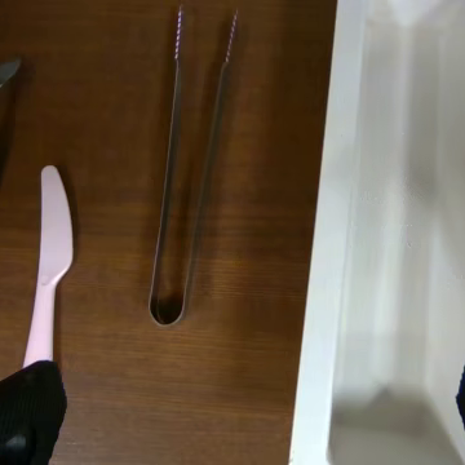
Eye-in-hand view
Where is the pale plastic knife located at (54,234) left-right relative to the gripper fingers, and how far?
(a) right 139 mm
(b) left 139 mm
(b)
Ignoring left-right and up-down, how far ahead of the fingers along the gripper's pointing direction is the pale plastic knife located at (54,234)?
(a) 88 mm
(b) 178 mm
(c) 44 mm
(b)
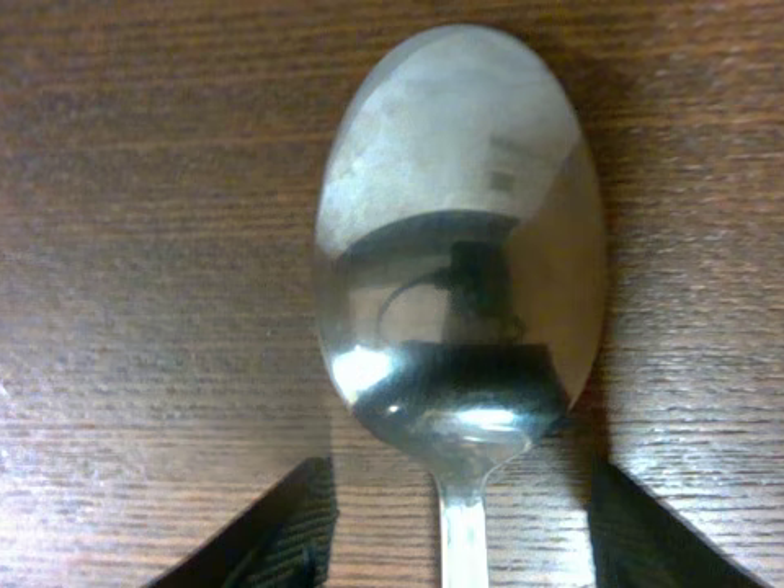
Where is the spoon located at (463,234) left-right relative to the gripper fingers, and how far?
Right 1 mm
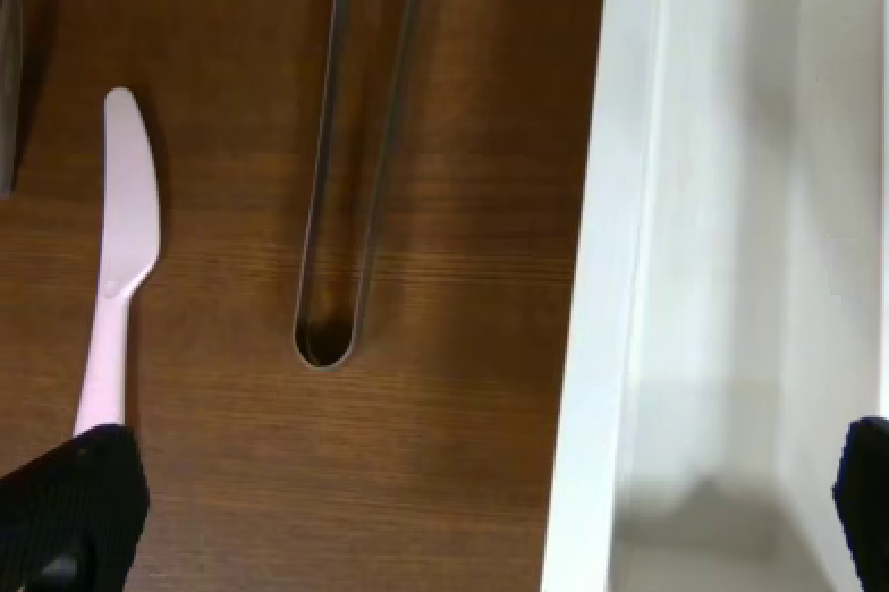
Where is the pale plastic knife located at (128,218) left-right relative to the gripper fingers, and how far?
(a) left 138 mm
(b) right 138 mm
(a)
